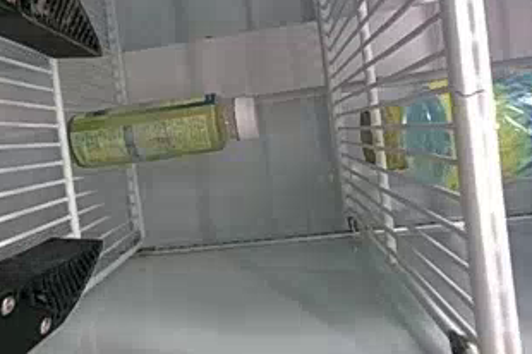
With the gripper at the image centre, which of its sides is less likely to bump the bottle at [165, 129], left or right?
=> Right.
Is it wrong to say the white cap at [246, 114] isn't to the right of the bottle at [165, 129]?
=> Yes.
